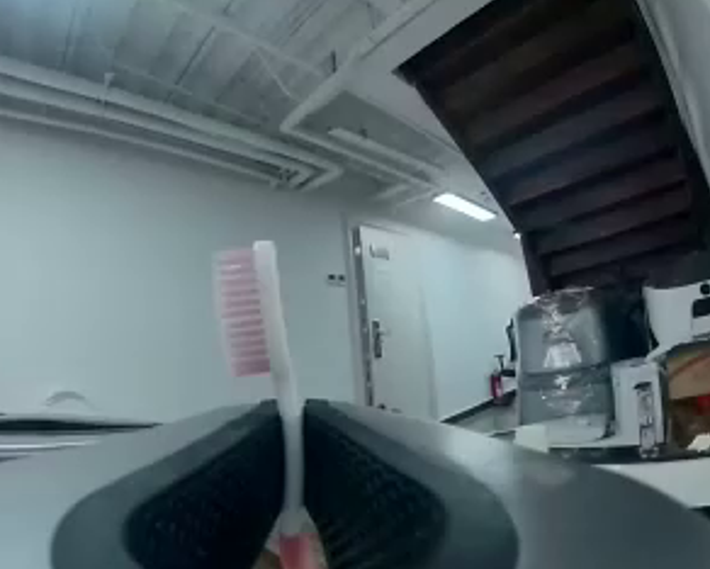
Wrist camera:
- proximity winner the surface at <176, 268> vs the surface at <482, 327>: the surface at <176, 268>
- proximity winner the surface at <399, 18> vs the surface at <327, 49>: the surface at <399, 18>
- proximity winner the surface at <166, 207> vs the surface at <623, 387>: the surface at <623, 387>
